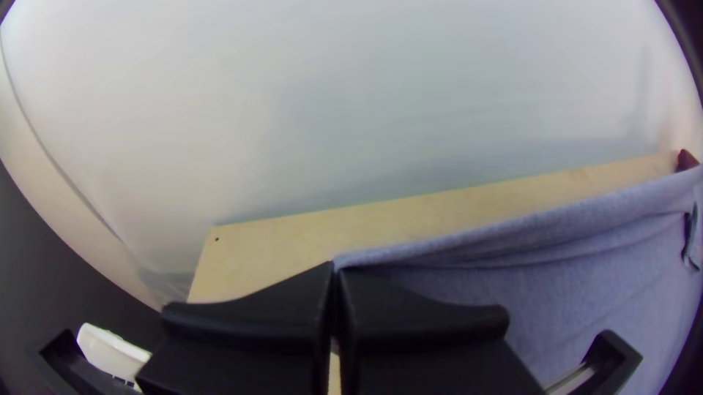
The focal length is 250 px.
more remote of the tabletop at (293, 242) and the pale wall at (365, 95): The tabletop
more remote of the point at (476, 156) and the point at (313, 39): The point at (476, 156)
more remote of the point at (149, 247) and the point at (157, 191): The point at (149, 247)
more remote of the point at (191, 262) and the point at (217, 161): The point at (191, 262)
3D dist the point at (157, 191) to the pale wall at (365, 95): 34.9 cm
